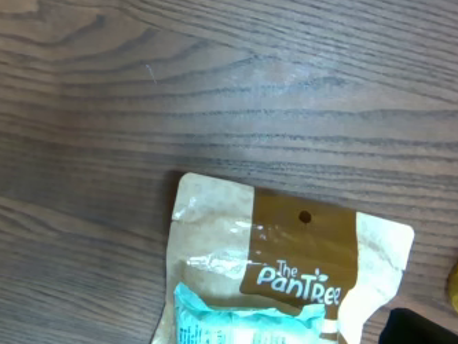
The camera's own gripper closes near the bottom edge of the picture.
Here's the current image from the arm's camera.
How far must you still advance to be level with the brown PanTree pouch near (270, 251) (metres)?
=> 0.129
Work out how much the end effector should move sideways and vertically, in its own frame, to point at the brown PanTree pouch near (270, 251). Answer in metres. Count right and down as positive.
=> (+0.059, +0.074)
